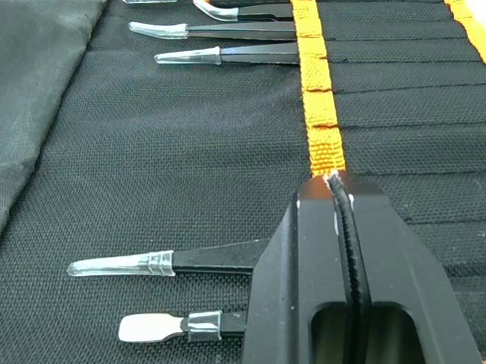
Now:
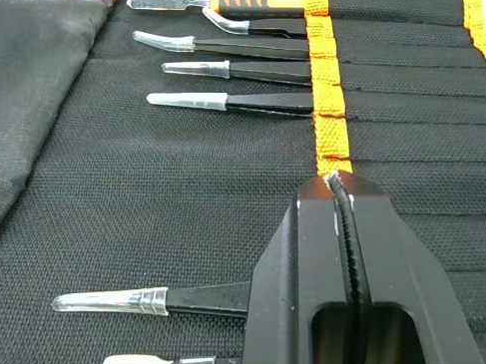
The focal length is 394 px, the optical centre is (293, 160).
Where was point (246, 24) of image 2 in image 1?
[236, 11]
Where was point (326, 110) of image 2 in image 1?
[313, 86]
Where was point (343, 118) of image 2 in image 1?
[330, 91]
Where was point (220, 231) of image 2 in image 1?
[219, 199]
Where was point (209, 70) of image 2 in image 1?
[200, 57]
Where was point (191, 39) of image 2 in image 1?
[183, 26]
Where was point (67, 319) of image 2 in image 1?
[82, 283]
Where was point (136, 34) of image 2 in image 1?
[131, 25]
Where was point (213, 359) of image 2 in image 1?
[219, 313]
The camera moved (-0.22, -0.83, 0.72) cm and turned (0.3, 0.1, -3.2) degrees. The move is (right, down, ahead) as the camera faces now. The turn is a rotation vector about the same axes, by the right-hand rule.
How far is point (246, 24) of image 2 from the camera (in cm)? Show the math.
In image 1: (236, 11)
Lens distortion: small
With the camera's turn undone = (236, 11) rotated by (-0.3, -0.1, 3.2) degrees = (244, 10)
Disparity in y = 10 - 24 = -14 px
Pixels from centre = 10 - 160 = -150 px
Depth = (focal length × move down - pixels from centre × move ahead) / disparity = (394 × (-0.83) - (-150) × 0.72) / (-14) = (-327.02 - (-108)) / (-14) = -219.02 / (-14) = 15.6 cm
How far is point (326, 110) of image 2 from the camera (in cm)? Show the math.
In image 1: (313, 86)
Lens distortion: small
With the camera's turn undone = (313, 86) rotated by (-0.3, -0.1, 3.2) degrees = (316, 89)
Disparity in y = 89 - 110 = -21 px
Pixels from centre = 89 - 160 = -71 px
Depth = (focal length × move down - pixels from centre × move ahead) / disparity = (394 × (-0.83) - (-71) × 0.72) / (-21) = (-327.02 - (-51.12)) / (-21) = -275.9 / (-21) = 13.1 cm
